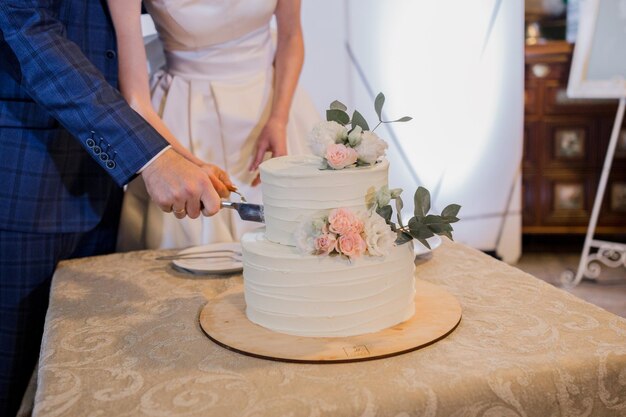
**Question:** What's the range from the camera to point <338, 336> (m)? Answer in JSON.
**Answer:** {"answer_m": 1.500}

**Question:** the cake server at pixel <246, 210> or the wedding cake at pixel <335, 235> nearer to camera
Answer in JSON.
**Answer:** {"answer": "wedding cake"}

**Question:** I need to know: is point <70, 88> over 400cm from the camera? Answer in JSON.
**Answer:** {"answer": false}

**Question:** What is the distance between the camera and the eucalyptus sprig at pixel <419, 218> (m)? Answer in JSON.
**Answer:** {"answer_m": 1.509}

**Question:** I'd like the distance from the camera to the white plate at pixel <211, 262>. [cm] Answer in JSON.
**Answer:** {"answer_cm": 196.2}

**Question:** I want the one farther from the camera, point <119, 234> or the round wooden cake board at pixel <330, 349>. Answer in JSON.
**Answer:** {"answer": "point <119, 234>"}

